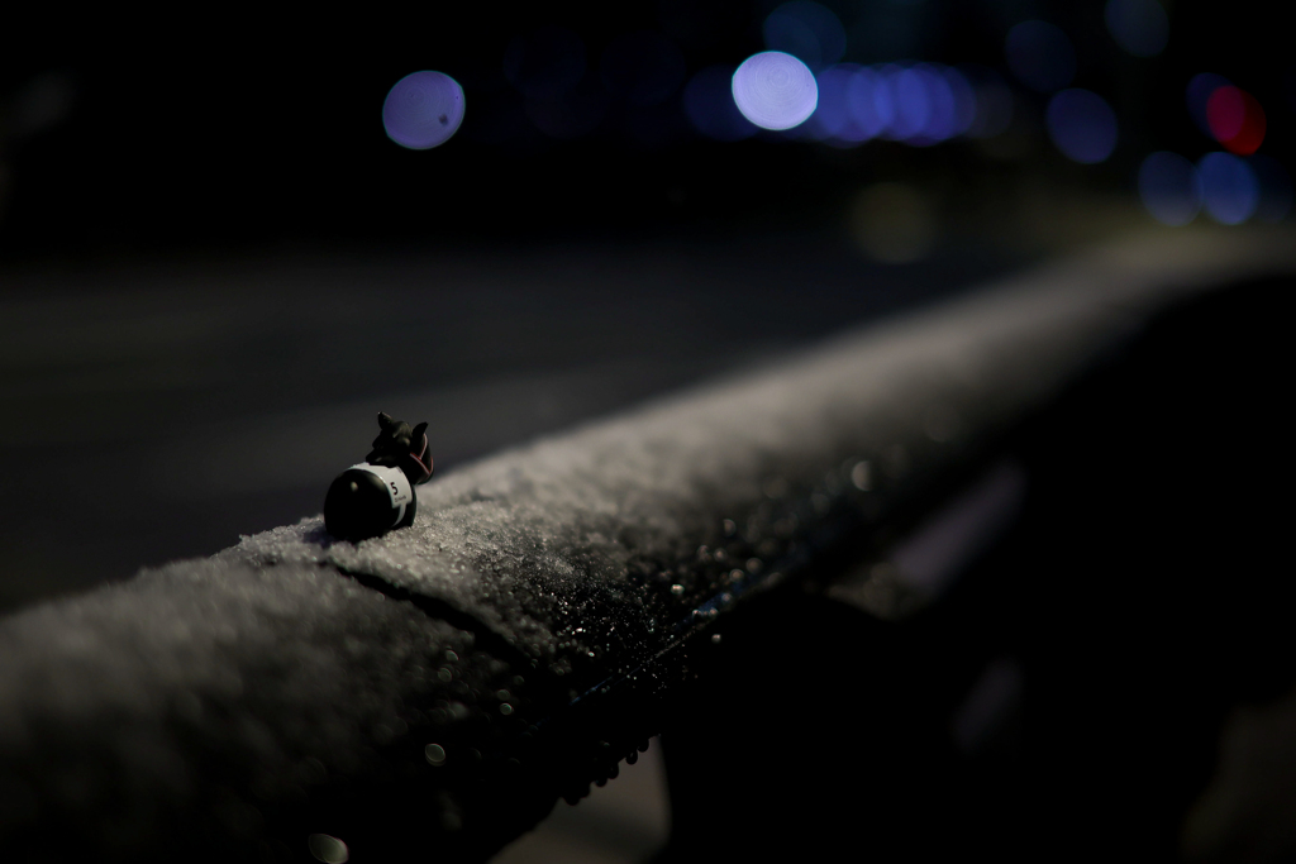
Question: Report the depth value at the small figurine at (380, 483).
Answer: 214mm

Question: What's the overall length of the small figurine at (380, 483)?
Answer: 32mm

